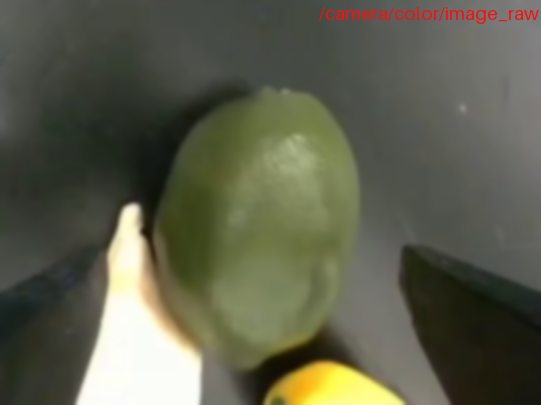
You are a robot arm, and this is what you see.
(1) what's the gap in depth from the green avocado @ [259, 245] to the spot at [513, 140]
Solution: 7.2 centimeters
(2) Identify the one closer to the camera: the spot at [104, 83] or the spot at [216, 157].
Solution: the spot at [216, 157]
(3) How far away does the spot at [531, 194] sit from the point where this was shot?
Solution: 20.1 centimeters
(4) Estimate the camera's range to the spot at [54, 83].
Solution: 13.8 centimeters
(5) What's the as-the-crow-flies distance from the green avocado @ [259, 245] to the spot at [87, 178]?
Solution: 6.5 centimeters
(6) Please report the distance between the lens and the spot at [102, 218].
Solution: 15.1 centimeters
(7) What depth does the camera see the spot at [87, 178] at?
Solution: 14.7 centimeters
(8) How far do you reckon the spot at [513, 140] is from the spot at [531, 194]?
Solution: 2.5 centimeters
